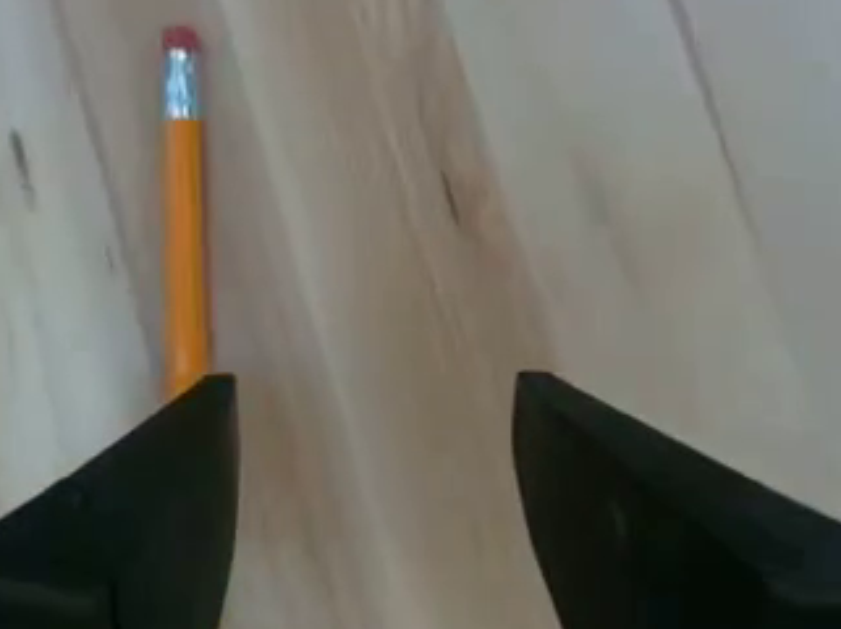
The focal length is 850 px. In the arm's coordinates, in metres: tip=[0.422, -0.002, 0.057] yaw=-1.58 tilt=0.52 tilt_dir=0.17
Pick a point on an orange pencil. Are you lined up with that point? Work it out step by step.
Orange pencil: pixel (182, 45)
Where the gripper would land: (389, 411)
Error right in the picture ≈ -0.042 m
Error up in the picture ≈ 0.075 m
Picture right, in the arm's axes = (cos(yaw), sin(yaw)) = (cos(-1.58), sin(-1.58)) = (-0.009, -1.000)
Picture up, in the arm's axes = (-sin(yaw), cos(yaw)) = (1.000, -0.009)
Move = error right × picture right + error up × picture up = -0.042 × (-0.009, -1.000) + 0.075 × (1.000, -0.009) = (0.075, 0.041) m
Goal = tip + move = (0.422, -0.002) + (0.075, 0.041) = (0.497, 0.039) m
Length of the move = √(0.075² + 0.041²) = 0.085 m
Lined up (within 0.02 m)? 0.085 ≥ 0.02, so no
